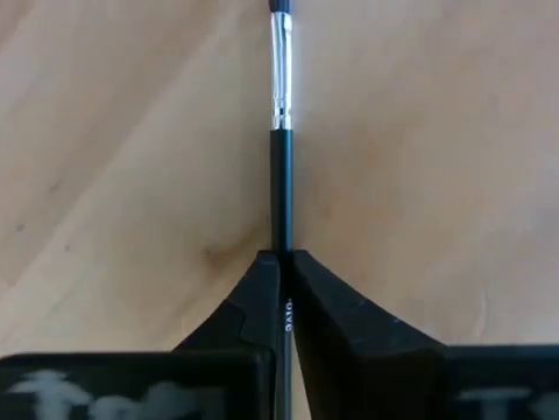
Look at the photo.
Question: Could you estimate how far point (451, 75) is from the camera?
Options: 99 mm | 170 mm
Answer: 99 mm

Question: Could you work out the distance between the thin brush seen at (281, 175) and point (282, 208)?
Answer: 9 mm

Question: What's the distance between point (466, 71) and point (365, 104)?
Options: 27 mm | 16 mm
Answer: 27 mm

